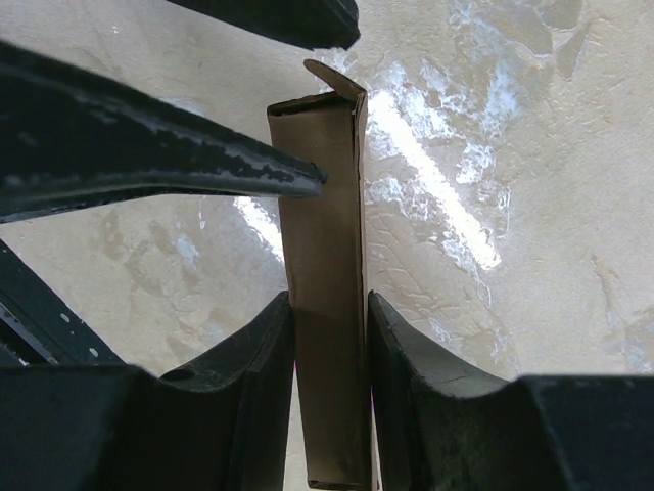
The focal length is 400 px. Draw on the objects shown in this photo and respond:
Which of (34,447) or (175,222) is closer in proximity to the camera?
(34,447)

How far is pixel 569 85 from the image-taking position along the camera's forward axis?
0.184m

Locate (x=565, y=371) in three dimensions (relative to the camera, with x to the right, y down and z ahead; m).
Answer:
(0.128, 0.067, 0.222)

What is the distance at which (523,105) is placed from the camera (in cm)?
18.7

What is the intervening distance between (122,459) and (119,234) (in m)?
0.197

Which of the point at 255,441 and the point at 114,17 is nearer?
the point at 255,441

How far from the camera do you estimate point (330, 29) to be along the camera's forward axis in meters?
0.076

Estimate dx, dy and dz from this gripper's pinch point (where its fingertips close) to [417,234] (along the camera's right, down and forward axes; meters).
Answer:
(0.043, -0.026, 0.053)

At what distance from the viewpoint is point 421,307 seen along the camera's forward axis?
0.698ft

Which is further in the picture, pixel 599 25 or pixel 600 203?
pixel 600 203

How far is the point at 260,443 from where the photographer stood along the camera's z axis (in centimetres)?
7.0

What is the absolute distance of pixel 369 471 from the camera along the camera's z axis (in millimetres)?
136

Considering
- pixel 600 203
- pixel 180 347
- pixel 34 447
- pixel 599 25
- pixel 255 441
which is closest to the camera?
pixel 34 447

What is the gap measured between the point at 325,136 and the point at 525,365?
0.182 meters

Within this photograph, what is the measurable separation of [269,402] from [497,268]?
16.1 centimetres

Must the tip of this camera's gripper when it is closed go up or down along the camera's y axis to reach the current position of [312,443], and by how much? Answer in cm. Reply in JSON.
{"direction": "down", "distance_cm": 4.7}

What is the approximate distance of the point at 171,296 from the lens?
0.212m

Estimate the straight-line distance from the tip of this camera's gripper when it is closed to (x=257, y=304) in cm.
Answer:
7.6

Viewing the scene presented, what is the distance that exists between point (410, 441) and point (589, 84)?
0.639 ft

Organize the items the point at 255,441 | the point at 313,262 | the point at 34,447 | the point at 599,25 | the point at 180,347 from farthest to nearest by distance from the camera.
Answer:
the point at 180,347
the point at 599,25
the point at 313,262
the point at 255,441
the point at 34,447

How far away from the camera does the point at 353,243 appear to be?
11.6cm

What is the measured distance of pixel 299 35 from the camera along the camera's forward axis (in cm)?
7.9

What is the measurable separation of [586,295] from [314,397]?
16.2 centimetres

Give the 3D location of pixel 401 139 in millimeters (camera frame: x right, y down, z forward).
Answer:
(31, -53, 191)

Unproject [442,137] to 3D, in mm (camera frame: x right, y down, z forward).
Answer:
(51, -54, 191)

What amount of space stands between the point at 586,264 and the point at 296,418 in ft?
0.587

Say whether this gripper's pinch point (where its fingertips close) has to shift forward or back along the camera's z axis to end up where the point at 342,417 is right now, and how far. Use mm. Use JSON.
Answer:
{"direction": "back", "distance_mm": 18}
